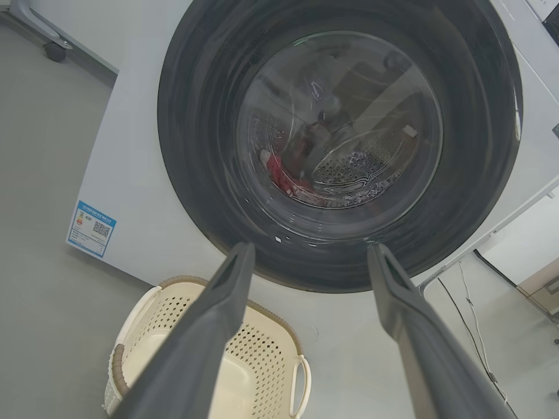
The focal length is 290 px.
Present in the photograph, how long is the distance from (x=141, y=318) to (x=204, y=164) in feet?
0.766

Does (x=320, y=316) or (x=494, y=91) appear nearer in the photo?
(x=494, y=91)

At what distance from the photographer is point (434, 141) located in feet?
1.240

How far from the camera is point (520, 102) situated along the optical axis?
29.7cm

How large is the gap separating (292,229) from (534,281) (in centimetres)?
359.0

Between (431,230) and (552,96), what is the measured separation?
9.01 inches

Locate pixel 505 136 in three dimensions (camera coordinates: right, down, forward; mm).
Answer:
(278, -91, 315)

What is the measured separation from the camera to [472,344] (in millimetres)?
1243

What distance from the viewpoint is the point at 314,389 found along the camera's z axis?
2.029 feet

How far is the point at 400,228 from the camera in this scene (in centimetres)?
41.6

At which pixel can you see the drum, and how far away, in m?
[351,169], 0.457 m

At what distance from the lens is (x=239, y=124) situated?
16.20 inches

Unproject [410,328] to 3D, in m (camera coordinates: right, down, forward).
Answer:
(0.031, 0.029, 0.063)

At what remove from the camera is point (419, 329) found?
0.061 m

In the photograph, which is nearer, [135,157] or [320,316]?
[135,157]

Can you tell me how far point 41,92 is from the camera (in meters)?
0.842

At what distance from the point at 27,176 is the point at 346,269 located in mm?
667

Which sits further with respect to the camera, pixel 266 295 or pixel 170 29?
pixel 266 295
